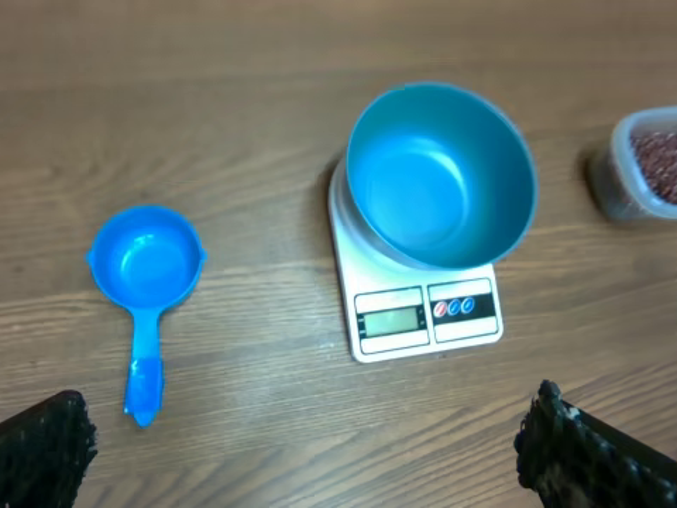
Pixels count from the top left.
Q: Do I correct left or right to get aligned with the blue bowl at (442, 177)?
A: Right
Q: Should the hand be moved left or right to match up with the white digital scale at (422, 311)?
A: Right
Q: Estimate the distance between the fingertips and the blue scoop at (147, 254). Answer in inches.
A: About 14.0 inches
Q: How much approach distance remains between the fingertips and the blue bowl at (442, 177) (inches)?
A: About 14.6 inches
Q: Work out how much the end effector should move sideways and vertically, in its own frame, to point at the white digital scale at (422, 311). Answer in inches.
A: 3.9 inches to the right; 6.6 inches down
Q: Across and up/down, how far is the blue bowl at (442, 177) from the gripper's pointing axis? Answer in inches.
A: 4.9 inches to the right; 2.3 inches down
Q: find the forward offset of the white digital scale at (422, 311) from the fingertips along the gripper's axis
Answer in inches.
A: About 11.6 inches
